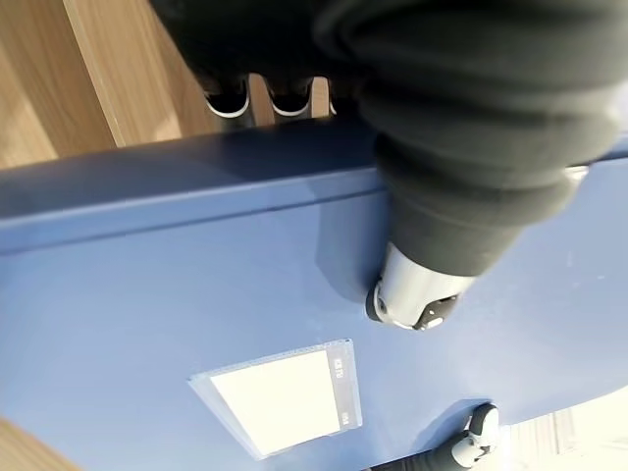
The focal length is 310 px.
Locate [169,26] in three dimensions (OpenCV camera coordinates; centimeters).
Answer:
(-3.5, -5.1, 7.0)

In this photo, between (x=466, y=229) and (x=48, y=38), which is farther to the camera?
(x=48, y=38)

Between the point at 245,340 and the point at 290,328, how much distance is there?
1.6 cm

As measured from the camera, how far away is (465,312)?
0.398 ft

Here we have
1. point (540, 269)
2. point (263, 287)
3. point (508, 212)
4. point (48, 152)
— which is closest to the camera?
point (508, 212)

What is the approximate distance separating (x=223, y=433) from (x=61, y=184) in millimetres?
125

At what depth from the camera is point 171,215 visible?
7.1cm

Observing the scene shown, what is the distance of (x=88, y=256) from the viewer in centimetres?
7.4

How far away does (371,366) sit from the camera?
13.3 cm

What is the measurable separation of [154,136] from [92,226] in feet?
1.37

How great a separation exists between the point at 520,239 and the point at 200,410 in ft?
0.44

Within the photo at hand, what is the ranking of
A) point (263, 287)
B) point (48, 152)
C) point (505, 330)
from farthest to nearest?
point (48, 152) > point (505, 330) > point (263, 287)

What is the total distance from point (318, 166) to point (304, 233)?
0.02 metres

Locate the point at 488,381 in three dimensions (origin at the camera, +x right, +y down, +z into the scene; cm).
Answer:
(9.7, 7.5, 17.9)

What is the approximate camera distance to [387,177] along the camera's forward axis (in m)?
0.07

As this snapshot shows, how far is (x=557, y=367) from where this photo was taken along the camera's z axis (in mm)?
188

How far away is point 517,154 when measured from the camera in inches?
2.21

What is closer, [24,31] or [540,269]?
[540,269]

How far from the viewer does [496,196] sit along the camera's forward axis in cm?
6.2

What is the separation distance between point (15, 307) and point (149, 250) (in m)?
0.04

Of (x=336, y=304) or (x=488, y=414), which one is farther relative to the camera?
(x=488, y=414)

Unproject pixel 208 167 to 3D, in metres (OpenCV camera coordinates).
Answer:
(-0.027, -0.020, 0.073)

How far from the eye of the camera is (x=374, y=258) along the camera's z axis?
9.3cm
